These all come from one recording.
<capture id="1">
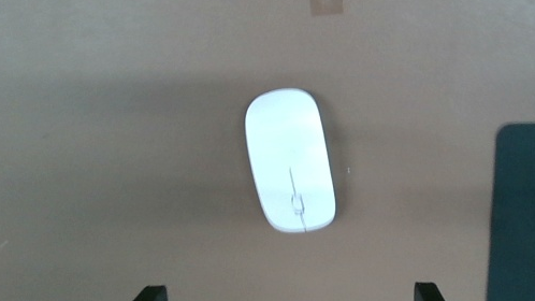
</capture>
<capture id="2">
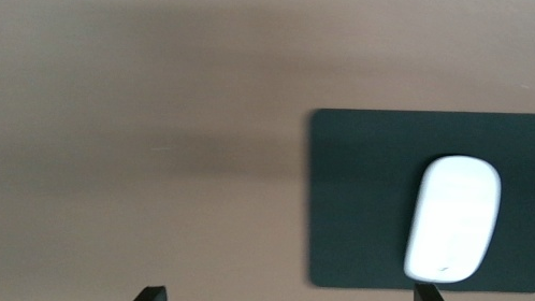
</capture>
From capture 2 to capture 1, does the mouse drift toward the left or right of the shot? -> left
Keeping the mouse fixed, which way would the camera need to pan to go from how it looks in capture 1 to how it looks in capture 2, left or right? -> left
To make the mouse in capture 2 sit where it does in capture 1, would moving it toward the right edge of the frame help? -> no
